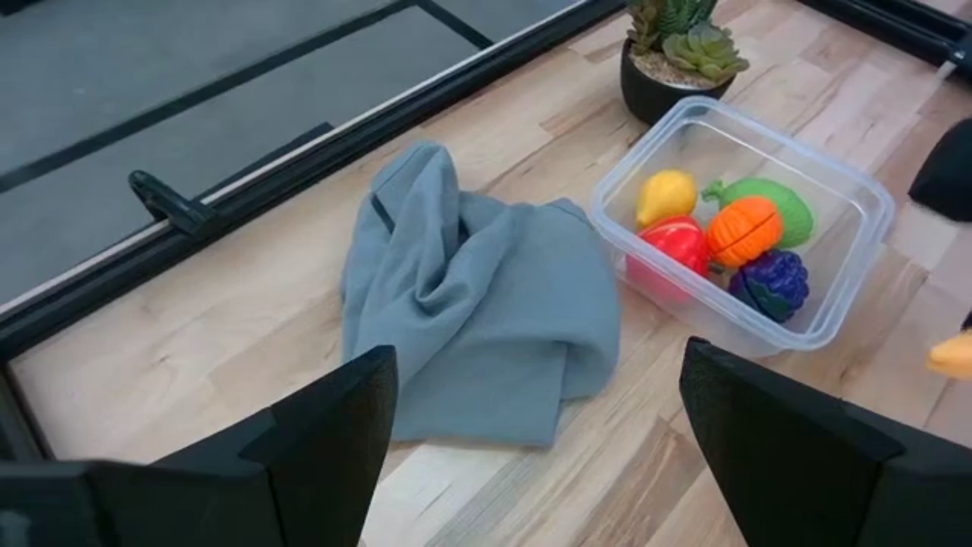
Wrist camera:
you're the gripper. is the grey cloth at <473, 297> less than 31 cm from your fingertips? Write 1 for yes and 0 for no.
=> 1
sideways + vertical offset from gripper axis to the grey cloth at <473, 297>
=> left 2.1 cm, down 5.1 cm
